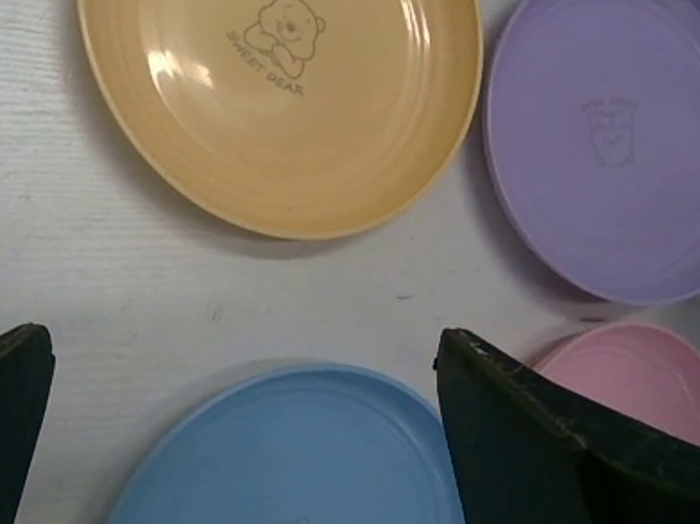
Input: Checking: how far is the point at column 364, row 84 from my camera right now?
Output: roughly 35.2 cm
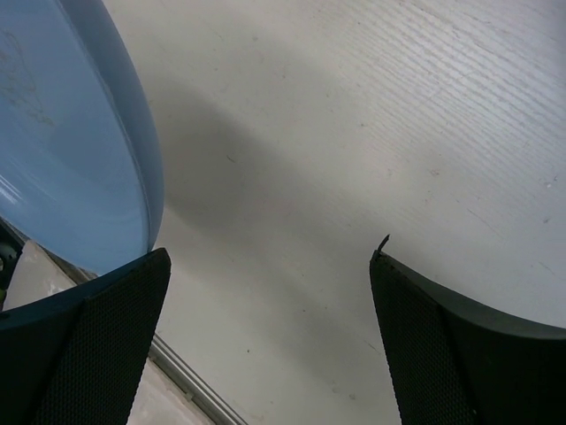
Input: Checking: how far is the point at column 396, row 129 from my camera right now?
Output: roughly 25.6 cm
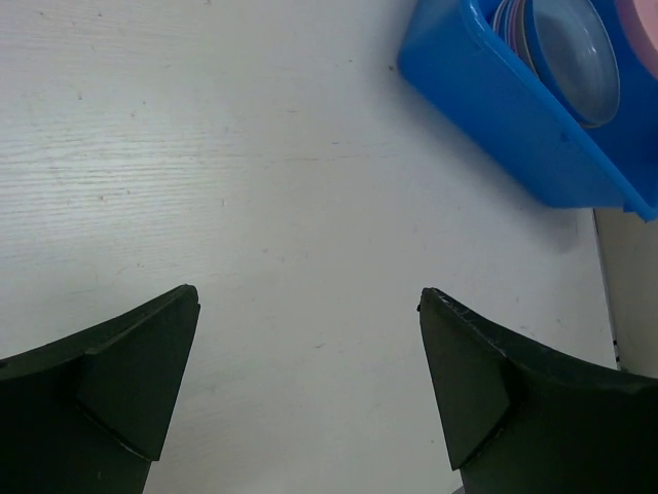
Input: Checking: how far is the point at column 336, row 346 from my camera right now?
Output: roughly 38.2 cm
